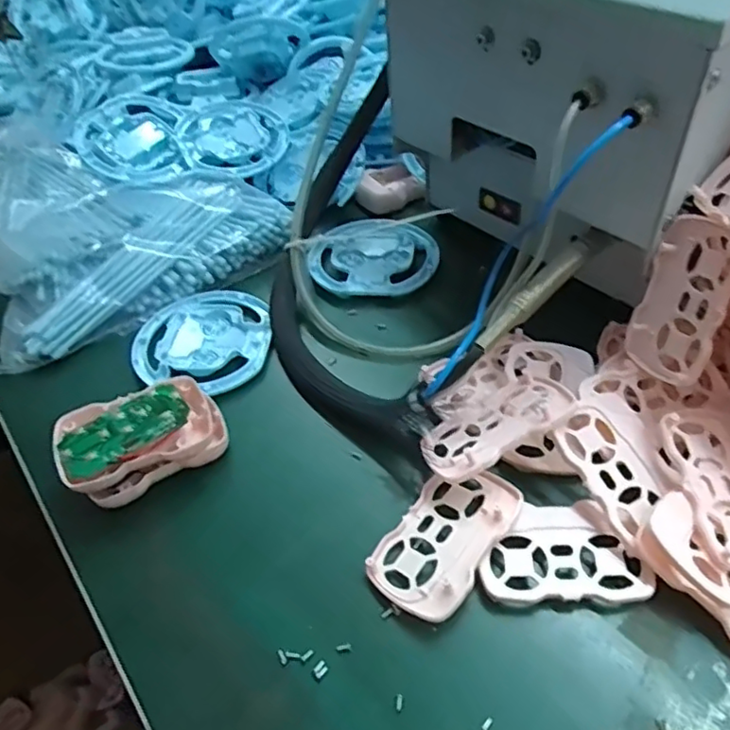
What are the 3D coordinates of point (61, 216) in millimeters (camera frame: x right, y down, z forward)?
(-253, -124, 513)

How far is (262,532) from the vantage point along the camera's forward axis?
1.169 ft

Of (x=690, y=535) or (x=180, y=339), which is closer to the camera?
(x=690, y=535)

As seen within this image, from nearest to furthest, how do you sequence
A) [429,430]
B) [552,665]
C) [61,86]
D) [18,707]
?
[552,665]
[429,430]
[61,86]
[18,707]

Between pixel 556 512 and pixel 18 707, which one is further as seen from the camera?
pixel 18 707

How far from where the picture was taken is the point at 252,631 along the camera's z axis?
0.32m

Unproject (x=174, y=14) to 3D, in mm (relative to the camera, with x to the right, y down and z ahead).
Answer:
(-239, -439, 771)

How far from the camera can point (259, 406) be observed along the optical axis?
42.2cm

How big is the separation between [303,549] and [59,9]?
2.838ft

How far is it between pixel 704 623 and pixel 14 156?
674mm

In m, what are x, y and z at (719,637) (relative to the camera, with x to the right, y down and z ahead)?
(0.171, 0.132, 0.297)

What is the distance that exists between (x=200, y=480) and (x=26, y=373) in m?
0.18

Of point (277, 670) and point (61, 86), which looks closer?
point (277, 670)

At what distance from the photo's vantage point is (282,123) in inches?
23.96

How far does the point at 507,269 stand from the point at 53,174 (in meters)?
0.48

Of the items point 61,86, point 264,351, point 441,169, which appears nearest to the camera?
point 264,351

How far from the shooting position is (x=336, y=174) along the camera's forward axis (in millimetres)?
500

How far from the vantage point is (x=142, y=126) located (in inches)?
24.57

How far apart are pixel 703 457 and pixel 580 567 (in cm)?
9.0

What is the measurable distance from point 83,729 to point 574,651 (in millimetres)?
937

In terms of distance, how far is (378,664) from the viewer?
0.30 metres

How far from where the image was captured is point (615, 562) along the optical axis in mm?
316

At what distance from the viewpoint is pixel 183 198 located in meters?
0.52
